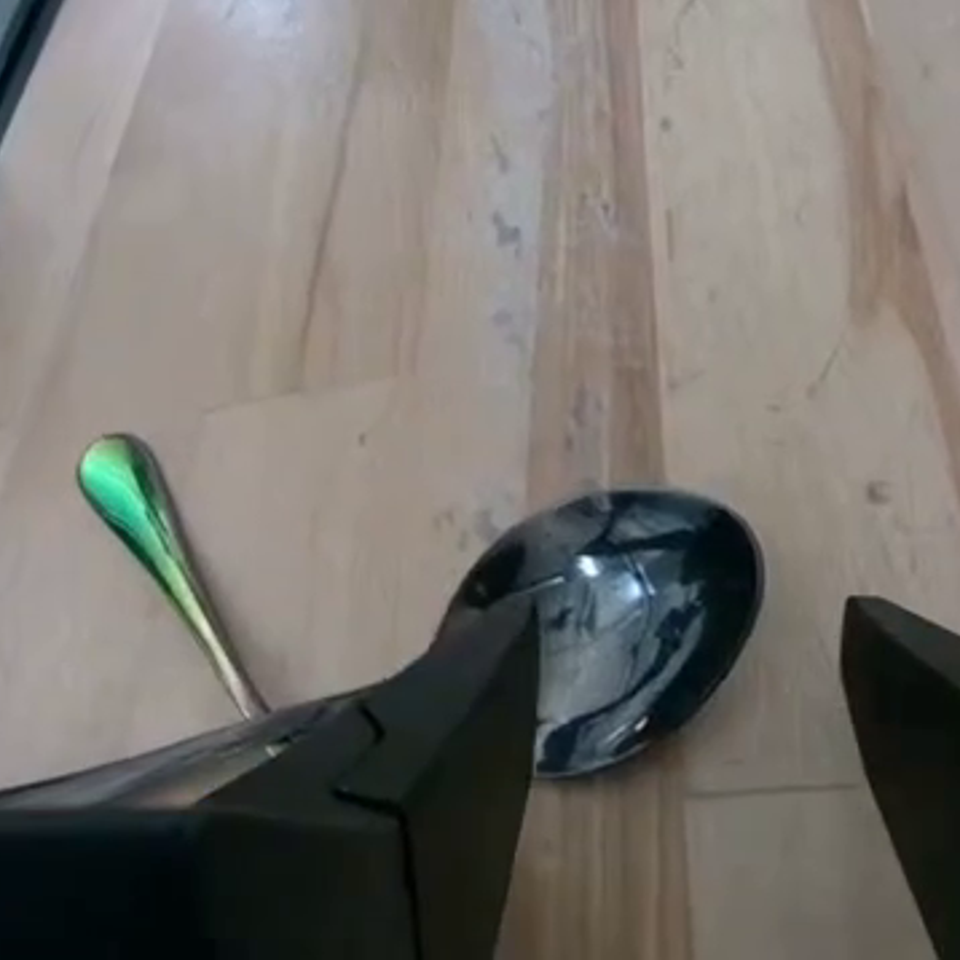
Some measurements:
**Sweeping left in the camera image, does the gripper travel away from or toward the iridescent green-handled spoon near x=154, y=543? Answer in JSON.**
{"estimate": "toward"}

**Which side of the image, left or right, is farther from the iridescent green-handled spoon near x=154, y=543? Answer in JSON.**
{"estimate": "right"}

